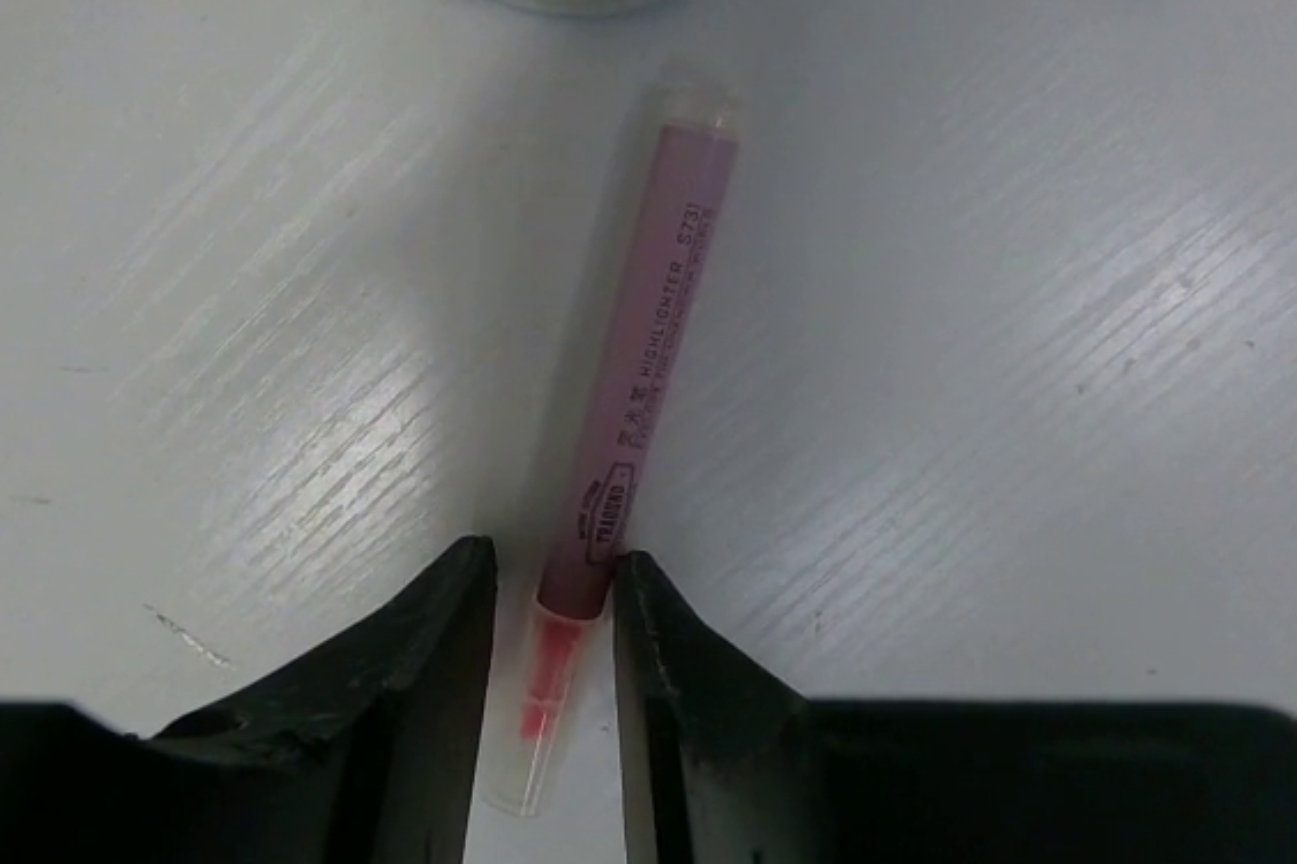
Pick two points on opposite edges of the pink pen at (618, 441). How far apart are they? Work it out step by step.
Real size ≈ 12.8 cm
Edges: (523, 814), (709, 89)
Apparent size = √((709 − 523)² + (814 − 89)²) = 748 px
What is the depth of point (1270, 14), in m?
0.13
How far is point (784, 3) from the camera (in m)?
0.13
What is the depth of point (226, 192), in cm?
13.4
